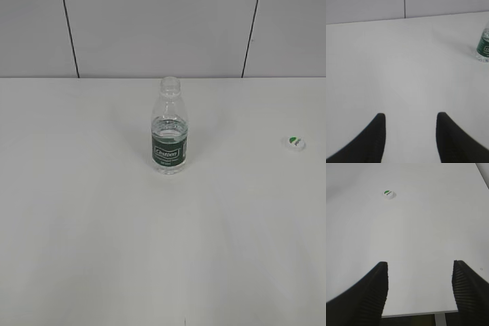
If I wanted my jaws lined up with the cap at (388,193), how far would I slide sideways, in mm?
92 left
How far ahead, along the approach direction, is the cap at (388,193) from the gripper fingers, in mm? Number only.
424
